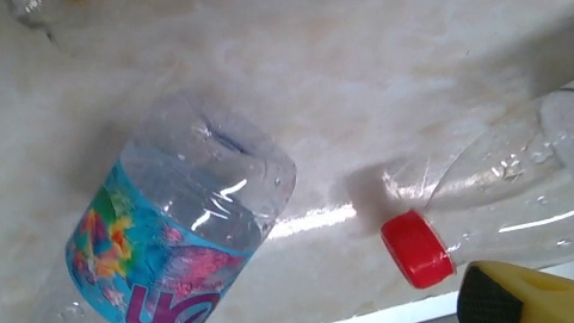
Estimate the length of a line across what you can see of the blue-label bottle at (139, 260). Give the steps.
Real size ~ 6.4 cm
Edges: (78, 223), (215, 307)
Size in pixels = sqrt((215 - 78)**2 + (307 - 223)**2) = 161 px
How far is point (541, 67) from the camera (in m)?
0.230
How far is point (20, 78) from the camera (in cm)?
23.0
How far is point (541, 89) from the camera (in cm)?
23.1
